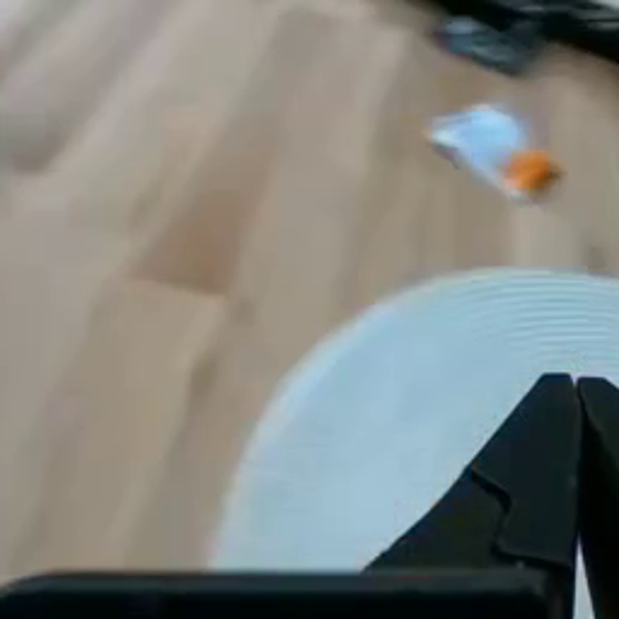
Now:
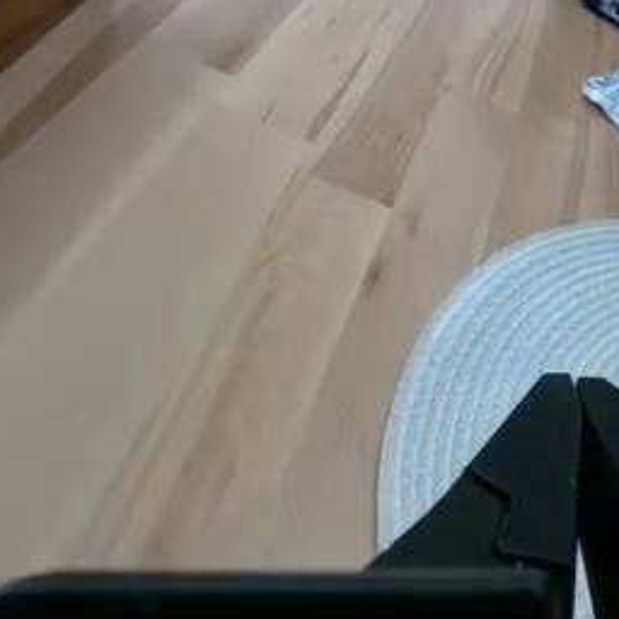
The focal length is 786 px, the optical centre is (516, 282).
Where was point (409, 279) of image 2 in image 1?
[242, 374]
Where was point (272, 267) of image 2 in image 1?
[86, 387]
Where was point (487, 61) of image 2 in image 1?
[329, 117]
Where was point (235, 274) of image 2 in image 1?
[44, 402]
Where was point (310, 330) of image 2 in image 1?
[130, 450]
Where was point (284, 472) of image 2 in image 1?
hidden
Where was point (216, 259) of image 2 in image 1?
[22, 389]
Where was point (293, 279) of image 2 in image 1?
[111, 396]
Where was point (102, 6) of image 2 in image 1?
out of view
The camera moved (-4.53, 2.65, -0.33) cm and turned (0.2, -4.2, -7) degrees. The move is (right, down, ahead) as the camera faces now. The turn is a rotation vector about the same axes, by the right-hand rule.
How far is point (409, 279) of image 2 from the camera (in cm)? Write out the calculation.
Match in image 1: (242, 374)
Lens distortion: small
Corrected for the turn = (242, 374) rotated by (-0.2, 4.2, 7) degrees = (296, 345)
Parallax in x = 296 − 409 = -113 px
Pixels from centre = 296 − 516 = -220 px
Depth = (focal length × move right − pixels from centre × move ahead) ÷ parallax = (786 × (-4.53) − (-220) × (-0.33)) ÷ (-113) = (-3560.58 − 72.6) ÷ (-113) = -3633.18 ÷ (-113) = 32.2 cm
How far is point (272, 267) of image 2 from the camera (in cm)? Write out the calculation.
Match in image 1: (86, 387)
Lens distortion: small
Corrected for the turn = (86, 387) rotated by (-0.2, 4.2, 7) degrees = (149, 338)
Parallax in x = 149 − 272 = -123 px
Pixels from centre = 149 − 516 = -367 px
Depth = (focal length × move right − pixels from centre × move ahead) ÷ parallax = (786 × (-4.53) − (-367) × (-0.33)) ÷ (-123) = (-3560.58 − 121.11) ÷ (-123) = -3681.69 ÷ (-123) = 29.9 cm
